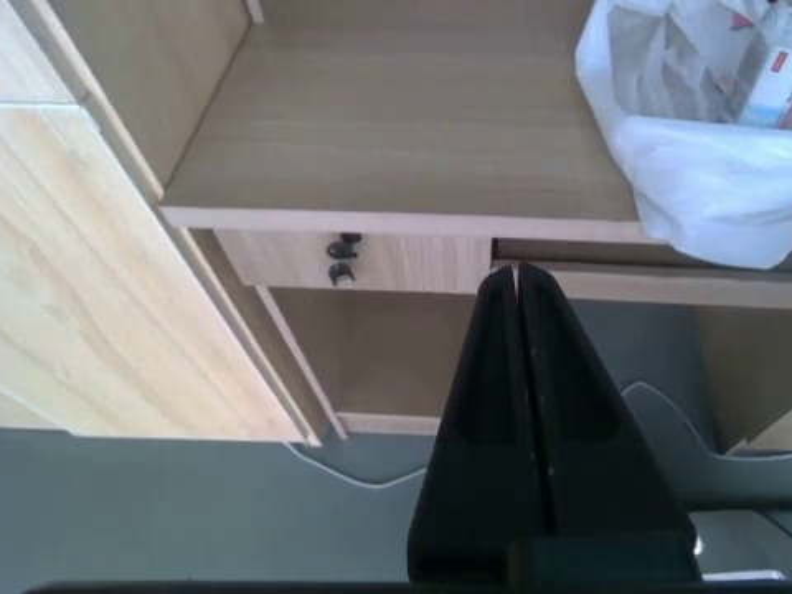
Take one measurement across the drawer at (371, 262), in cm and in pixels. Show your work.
Real size ~ 29.1 cm
Edge pixels: (229, 258), (489, 266)
Size in the image = sqrt((489 - 229)**2 + (266 - 258)**2) = 260 px
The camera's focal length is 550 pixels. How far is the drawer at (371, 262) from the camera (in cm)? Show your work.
Distance = focal length * real size / size in the image = 550 * 29.1 / 260 = 61.6 cm
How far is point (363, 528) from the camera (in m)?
1.05
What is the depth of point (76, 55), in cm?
42.9
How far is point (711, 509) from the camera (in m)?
1.06
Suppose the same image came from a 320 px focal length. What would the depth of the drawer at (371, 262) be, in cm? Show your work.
Distance = focal length * real size / size in the image = 320 * 29.1 / 260 = 35.8 cm
